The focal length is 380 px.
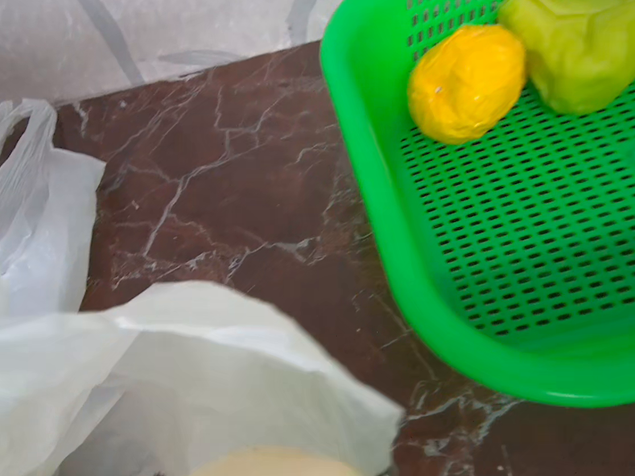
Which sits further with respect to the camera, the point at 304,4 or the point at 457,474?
the point at 304,4

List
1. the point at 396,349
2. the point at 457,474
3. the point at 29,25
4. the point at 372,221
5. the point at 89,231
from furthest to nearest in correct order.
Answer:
the point at 29,25 > the point at 89,231 > the point at 396,349 > the point at 457,474 > the point at 372,221

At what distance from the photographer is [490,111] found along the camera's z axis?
271 mm

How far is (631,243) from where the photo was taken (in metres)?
0.263

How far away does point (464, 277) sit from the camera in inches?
10.65

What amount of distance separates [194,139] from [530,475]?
1.196 feet

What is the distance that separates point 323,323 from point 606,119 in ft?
0.792

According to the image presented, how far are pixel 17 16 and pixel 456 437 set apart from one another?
0.552 metres

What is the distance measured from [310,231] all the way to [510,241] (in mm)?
140

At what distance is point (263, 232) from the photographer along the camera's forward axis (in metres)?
0.320

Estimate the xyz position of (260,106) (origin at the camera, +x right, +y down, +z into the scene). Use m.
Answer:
(-0.059, -0.120, 0.387)

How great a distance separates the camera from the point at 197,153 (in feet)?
1.229

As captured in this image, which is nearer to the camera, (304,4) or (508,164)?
(508,164)

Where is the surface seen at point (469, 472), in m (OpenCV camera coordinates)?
(0.086, 0.127, 0.222)

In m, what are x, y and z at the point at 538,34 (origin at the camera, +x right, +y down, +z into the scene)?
(0.137, -0.118, 0.276)

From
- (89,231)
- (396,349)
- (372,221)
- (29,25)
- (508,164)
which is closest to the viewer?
(372,221)

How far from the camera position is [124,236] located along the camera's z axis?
0.344 meters

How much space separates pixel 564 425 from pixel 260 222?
0.785 feet

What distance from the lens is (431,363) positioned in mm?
252

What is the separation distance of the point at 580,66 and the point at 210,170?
0.919 ft

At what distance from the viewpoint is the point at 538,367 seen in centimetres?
15.7

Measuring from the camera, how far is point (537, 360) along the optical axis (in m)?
0.158
